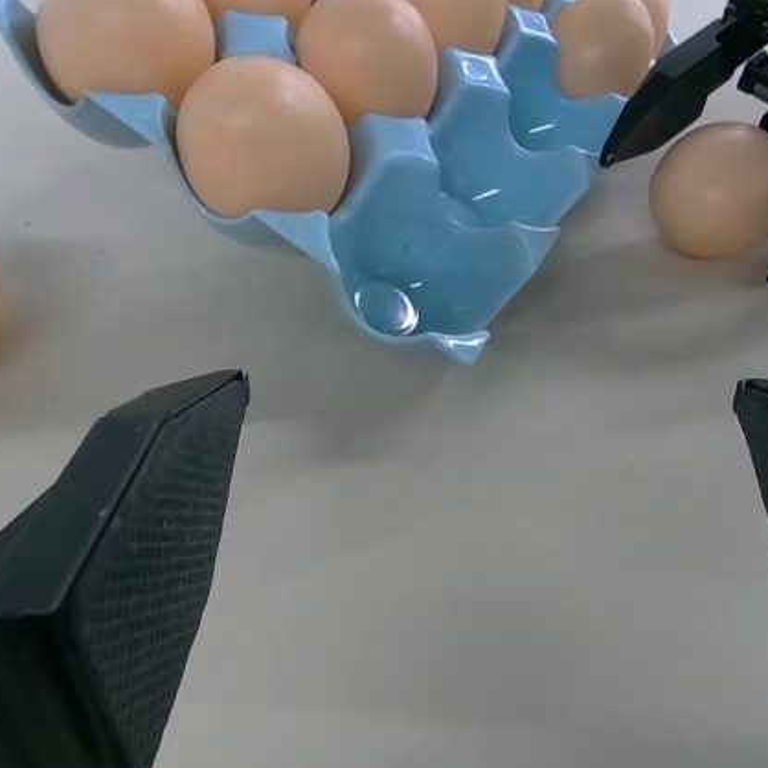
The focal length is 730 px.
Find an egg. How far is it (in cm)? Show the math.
Location: (122, 28)
Opposite edges: (37, 20), (211, 29)
Size in pixels = √((211 - 37)² + (29 - 20)²) = 174 px
Physical size ≈ 3.7 cm
Distance from the camera = focal length · physical size / size in pixels = 730 · 3.7 / 174 = 15.5 cm
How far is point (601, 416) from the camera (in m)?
0.17
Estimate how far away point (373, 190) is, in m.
0.17
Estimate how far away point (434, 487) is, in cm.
15.6
